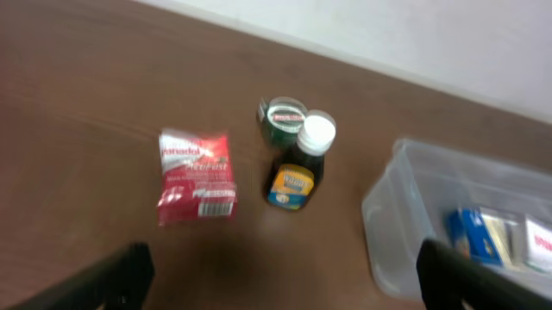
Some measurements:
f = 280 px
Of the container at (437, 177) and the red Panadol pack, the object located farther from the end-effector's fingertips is the container.
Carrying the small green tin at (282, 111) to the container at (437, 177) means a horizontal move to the right in the frame.
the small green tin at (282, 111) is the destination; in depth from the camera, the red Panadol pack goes farther
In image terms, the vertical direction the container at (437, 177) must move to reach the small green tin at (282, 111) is up.
